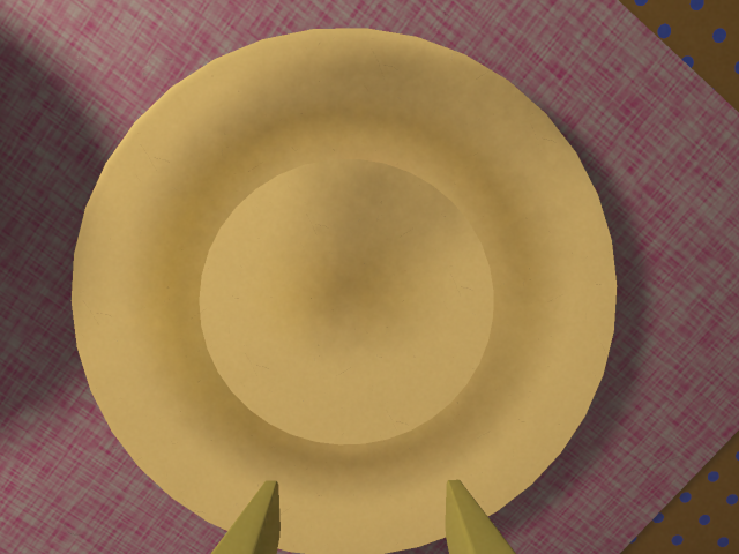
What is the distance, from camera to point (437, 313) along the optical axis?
9.04 inches

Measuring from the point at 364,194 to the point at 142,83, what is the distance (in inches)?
3.63

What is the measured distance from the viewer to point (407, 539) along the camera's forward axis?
0.774ft

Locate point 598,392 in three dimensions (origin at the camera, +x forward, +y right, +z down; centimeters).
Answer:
(24.3, 9.7, 4.9)

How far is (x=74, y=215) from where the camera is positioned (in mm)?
220

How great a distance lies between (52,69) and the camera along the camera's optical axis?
21.0 centimetres

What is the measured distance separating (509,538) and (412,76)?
0.656 ft

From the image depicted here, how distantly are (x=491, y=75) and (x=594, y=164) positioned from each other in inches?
2.25

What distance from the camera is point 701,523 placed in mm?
260

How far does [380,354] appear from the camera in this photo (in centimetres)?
23.2

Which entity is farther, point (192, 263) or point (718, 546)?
point (718, 546)

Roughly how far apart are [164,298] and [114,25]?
4.00 inches

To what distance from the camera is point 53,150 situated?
21.5 centimetres

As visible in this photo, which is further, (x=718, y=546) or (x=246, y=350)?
(x=718, y=546)

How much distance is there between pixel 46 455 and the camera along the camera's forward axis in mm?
239

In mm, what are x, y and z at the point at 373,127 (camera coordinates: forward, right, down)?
(210, 1, -55)

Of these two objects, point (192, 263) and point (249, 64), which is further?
point (192, 263)
